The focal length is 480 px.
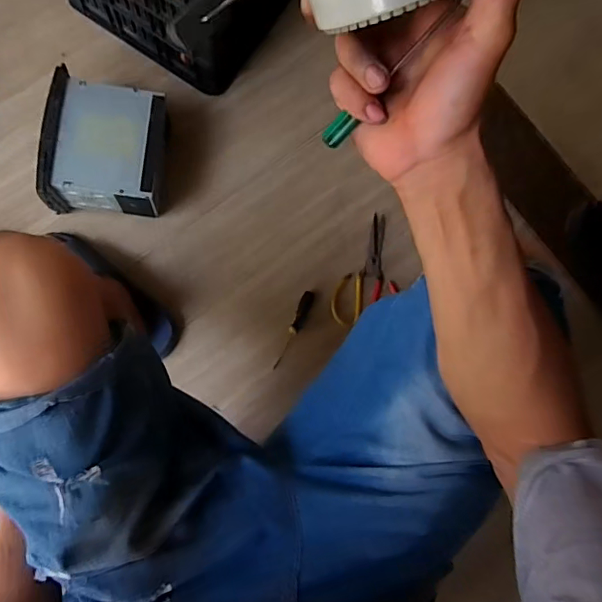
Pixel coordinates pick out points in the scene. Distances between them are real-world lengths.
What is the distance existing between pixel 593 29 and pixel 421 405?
1.431m

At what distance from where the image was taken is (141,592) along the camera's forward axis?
0.388 metres

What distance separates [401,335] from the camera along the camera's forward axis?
454 mm

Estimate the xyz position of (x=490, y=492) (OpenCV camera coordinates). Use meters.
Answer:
(0.169, 0.172, 0.429)

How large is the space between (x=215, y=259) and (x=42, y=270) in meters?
0.526

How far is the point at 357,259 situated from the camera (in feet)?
2.890

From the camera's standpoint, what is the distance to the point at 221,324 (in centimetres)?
85.7

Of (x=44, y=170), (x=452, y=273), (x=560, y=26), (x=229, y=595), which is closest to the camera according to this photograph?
(x=452, y=273)

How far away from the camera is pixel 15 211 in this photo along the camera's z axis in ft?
2.655

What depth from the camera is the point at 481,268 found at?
12.76 inches

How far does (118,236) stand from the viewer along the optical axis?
833 millimetres

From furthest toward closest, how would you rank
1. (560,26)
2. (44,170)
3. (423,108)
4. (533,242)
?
(560,26), (533,242), (44,170), (423,108)

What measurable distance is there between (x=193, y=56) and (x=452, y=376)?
28.08 inches

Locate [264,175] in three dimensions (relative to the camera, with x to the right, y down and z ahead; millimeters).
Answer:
(-68, -230, 883)

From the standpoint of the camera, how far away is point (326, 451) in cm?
49.2

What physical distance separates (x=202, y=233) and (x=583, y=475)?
705 millimetres

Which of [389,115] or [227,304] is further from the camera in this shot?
[227,304]

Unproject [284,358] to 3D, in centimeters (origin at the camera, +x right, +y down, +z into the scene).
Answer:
(-3.0, 10.4, 85.3)

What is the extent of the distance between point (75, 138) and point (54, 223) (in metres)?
0.161

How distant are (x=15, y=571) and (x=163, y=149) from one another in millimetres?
626

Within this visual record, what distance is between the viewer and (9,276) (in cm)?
33.3

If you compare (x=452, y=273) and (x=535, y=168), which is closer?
(x=452, y=273)

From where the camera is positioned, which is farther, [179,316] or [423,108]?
[179,316]
